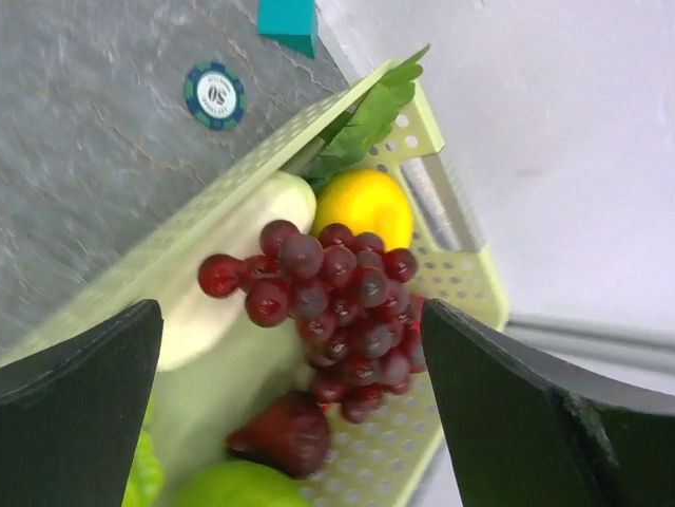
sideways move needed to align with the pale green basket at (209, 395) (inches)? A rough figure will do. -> Left 2 inches.
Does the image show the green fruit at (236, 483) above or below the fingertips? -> In the image, the green fruit at (236, 483) is below the fingertips.
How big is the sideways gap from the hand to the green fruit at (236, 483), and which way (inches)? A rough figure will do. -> Left 1 inch.
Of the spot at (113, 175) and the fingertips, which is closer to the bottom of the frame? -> The fingertips are nearer the bottom of the frame than the spot at (113, 175).
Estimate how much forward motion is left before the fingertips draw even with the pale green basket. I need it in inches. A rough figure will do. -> 1 inch.
